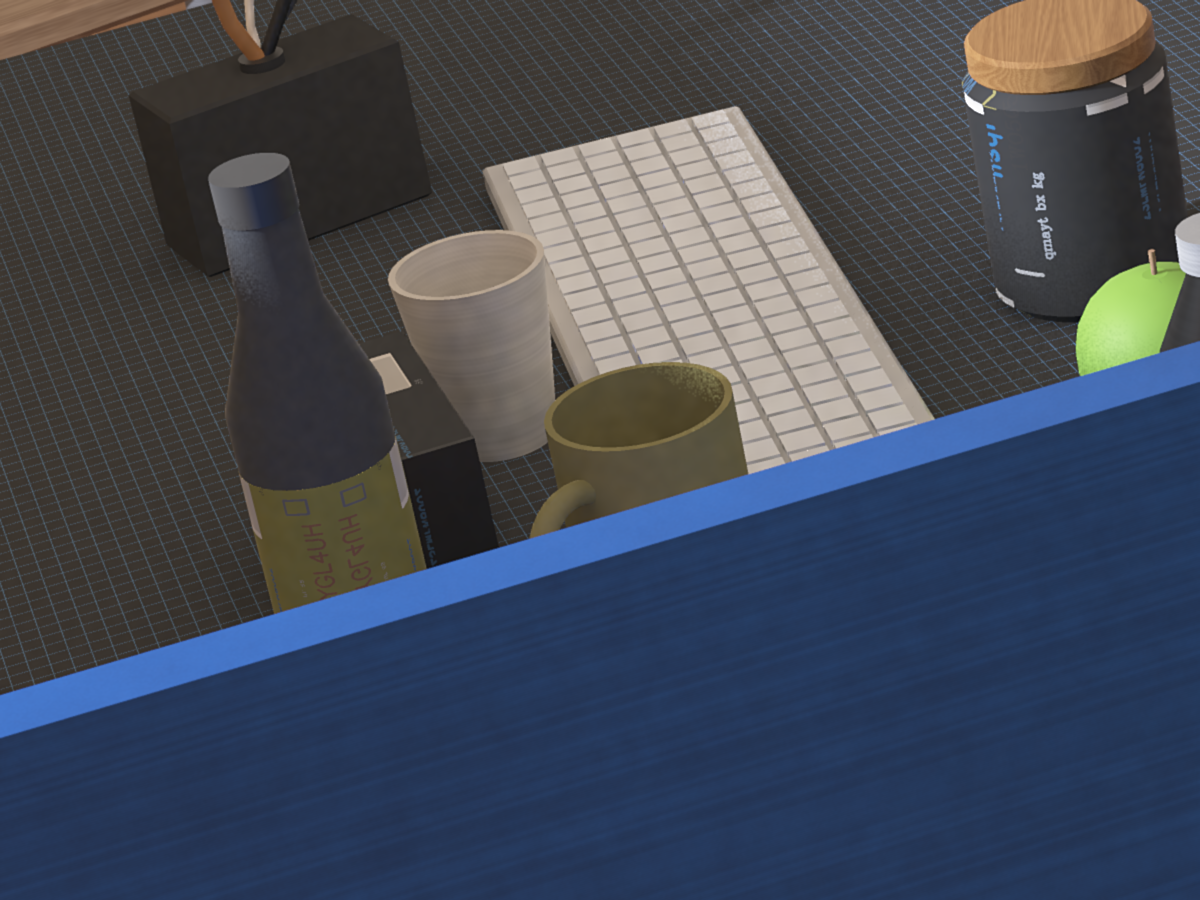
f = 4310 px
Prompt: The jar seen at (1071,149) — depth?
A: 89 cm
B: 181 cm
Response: B

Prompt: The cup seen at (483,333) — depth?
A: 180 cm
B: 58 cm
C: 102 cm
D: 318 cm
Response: A

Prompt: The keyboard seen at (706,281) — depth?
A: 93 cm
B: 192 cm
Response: B

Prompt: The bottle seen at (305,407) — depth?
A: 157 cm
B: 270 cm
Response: A

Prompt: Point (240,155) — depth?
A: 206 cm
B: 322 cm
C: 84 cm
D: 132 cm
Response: A

